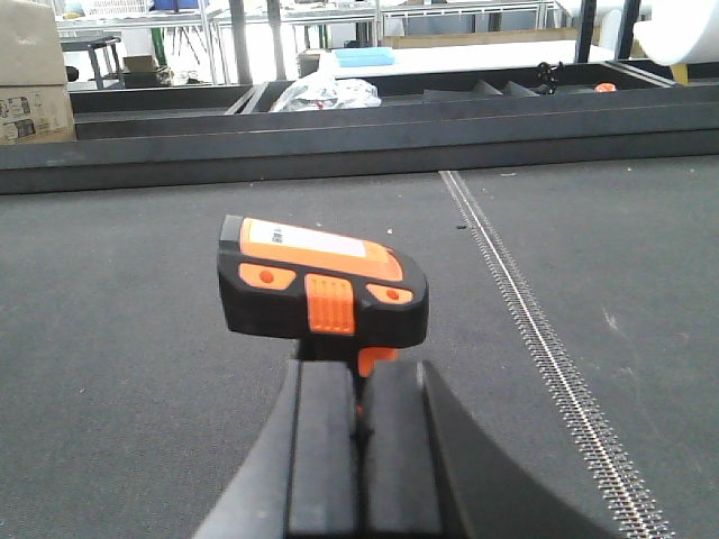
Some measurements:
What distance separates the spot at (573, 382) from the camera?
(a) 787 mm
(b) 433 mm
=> b
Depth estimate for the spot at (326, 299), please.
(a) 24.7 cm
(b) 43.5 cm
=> a
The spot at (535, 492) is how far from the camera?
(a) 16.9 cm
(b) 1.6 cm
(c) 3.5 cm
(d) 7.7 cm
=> d
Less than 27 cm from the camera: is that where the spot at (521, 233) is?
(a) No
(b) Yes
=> a
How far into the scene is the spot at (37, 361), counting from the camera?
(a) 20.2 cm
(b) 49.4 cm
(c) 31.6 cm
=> b
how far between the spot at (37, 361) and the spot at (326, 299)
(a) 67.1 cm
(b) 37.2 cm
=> b
